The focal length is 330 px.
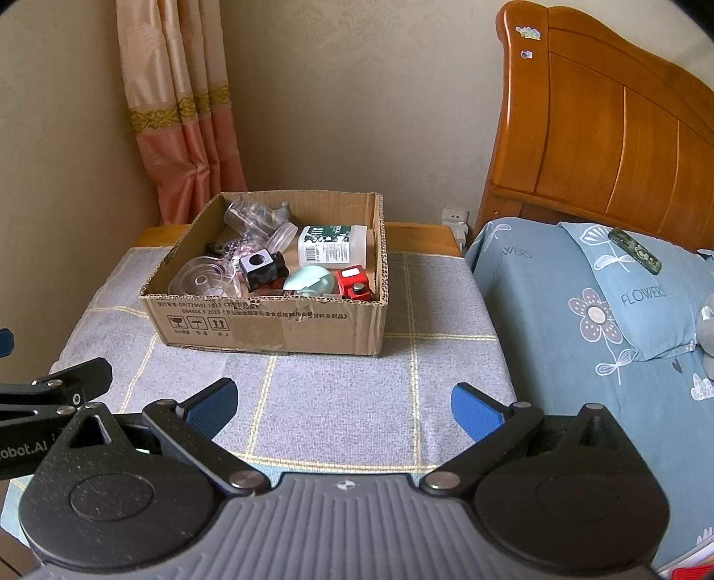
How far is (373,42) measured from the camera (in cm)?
67.6

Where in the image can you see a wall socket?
[455, 219]

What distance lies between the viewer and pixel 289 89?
2.614ft

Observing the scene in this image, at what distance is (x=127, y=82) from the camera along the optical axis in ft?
1.582

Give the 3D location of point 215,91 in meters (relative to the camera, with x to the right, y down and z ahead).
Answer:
(-0.308, -0.509, 0.623)

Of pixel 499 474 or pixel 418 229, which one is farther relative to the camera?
pixel 418 229

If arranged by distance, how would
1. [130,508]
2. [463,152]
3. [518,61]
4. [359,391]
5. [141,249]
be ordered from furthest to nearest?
[463,152] > [518,61] > [141,249] > [359,391] > [130,508]

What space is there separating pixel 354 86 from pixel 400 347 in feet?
2.548

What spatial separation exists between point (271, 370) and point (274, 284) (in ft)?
0.333

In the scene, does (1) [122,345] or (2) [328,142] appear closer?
(1) [122,345]

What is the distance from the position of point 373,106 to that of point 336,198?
1.750ft

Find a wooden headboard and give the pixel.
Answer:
[616, 134]

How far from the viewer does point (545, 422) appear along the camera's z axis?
78mm

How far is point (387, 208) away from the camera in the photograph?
3.388ft

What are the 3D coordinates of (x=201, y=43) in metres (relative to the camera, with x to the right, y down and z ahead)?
(-0.319, -0.578, 0.507)

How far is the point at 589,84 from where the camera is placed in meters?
0.521

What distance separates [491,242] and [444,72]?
486 mm

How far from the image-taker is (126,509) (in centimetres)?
4.0

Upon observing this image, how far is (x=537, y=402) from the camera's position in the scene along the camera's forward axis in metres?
0.432

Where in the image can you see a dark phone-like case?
(636, 250)
